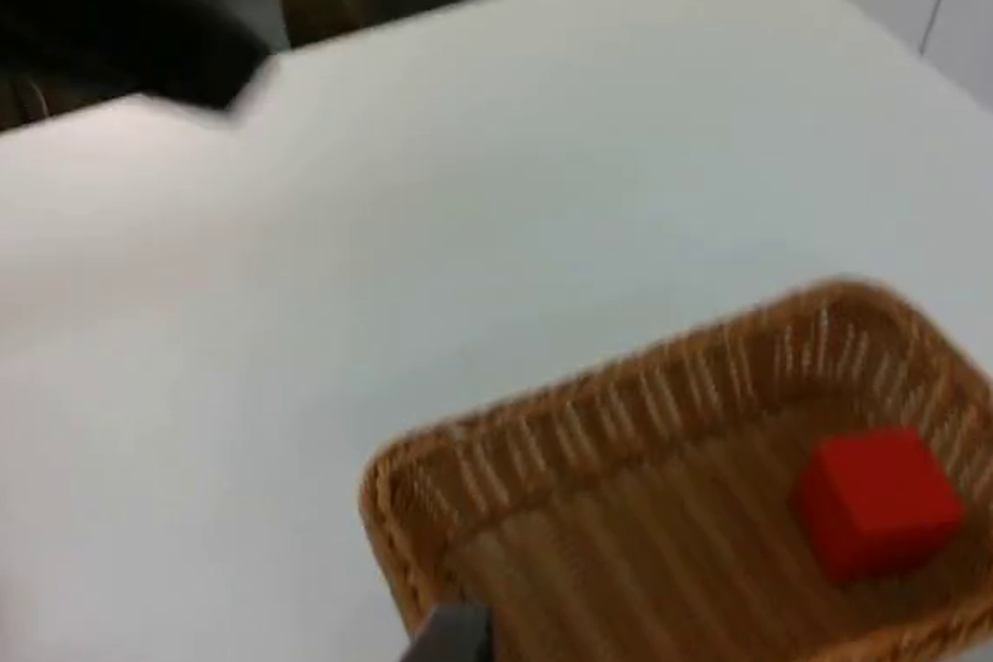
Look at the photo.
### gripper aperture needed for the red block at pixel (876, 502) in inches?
approximately 2.6 inches

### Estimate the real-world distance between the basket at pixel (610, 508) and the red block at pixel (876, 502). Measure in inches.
approximately 4.9 inches

